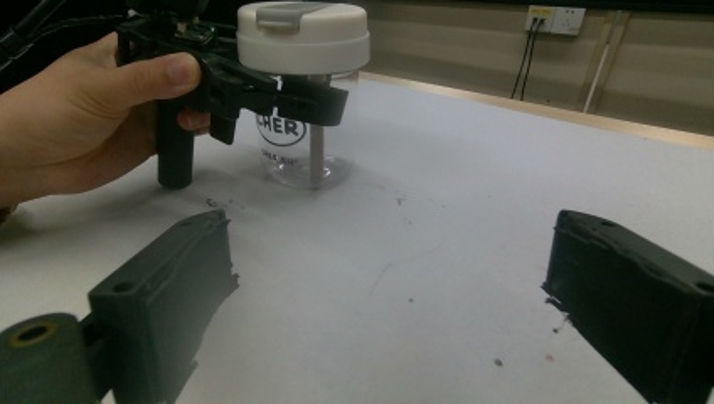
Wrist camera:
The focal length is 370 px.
### Please tell me the depth of the spot at pixel (x=106, y=118) as seen from the camera.
19.3 cm

### How far off is the spot at pixel (x=85, y=177) from whoever took this picture?
21.5 cm

### Along the viewing direction, how far away is the spot at pixel (x=632, y=268)?
7.1 cm

### What's the distance from my viewpoint to the spot at pixel (x=113, y=61)?
21.1 cm

